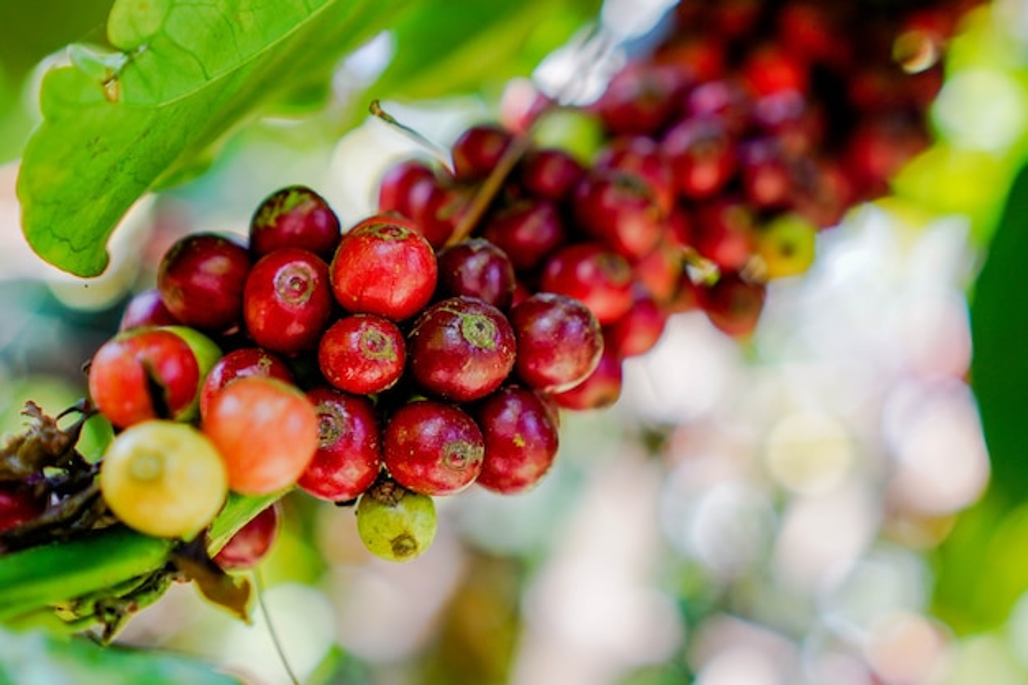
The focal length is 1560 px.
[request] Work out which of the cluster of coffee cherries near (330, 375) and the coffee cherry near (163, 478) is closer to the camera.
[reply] coffee cherry
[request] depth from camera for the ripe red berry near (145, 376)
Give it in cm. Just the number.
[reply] 18.5
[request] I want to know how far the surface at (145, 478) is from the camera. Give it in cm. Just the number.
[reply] 17.0
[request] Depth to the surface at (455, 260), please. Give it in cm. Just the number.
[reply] 21.9
